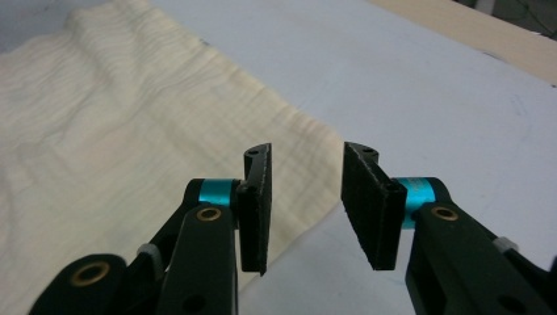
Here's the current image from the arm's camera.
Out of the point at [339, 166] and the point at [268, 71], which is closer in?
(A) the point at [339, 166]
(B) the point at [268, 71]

A

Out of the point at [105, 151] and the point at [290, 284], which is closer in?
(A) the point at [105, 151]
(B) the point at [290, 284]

B

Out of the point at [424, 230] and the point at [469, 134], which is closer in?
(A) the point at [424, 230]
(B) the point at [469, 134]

A

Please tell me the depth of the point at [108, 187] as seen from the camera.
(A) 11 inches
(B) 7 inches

B

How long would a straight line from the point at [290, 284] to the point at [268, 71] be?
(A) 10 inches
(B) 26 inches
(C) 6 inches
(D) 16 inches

C

